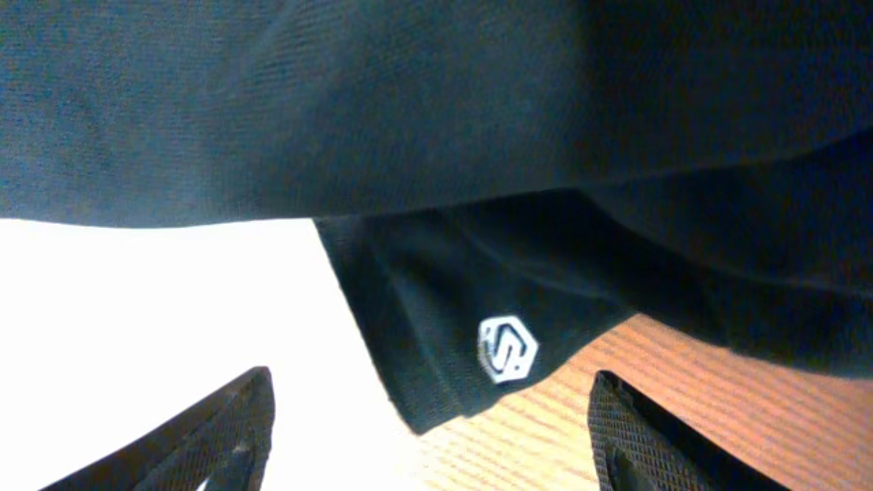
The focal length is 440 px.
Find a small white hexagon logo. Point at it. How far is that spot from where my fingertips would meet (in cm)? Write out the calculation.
Where the fingertips would meet: pixel (431, 406), depth: about 9.5 cm
Small white hexagon logo: pixel (508, 343), depth: about 11.3 cm
Ahead = object depth - fingertip depth = 11.3 - 9.5 = 1.8 cm
Right of the fingertips: about 1.9 cm
Down from the fingertips: about -1.0 cm
Distance = sqrt(ahead^2 + right^2 + down^2) = sqrt(1.8^2 + 1.9^2 + (-1.0)^2) = 2.8 cm
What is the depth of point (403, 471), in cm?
14.4
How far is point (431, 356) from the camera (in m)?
0.112
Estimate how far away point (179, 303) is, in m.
0.127
